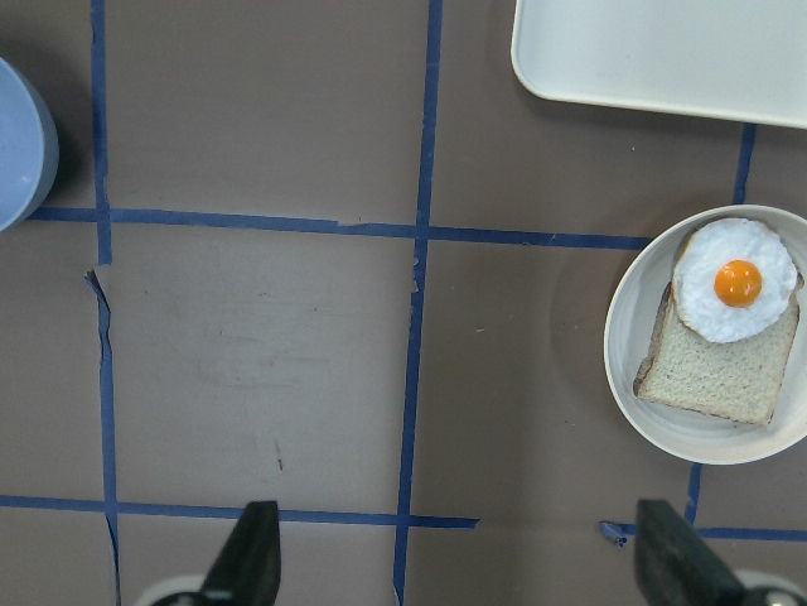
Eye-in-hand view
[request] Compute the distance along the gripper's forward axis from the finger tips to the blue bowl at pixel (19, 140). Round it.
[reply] 0.27 meters ahead.
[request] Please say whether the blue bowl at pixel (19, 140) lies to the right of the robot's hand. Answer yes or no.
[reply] No.
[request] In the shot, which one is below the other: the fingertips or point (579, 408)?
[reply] The fingertips appear below point (579, 408) in the shot.
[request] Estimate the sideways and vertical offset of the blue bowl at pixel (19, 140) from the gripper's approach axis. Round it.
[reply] It's 0.29 meters left and 0.15 meters up in the gripper's frame.
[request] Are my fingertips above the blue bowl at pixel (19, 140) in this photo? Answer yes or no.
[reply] No.
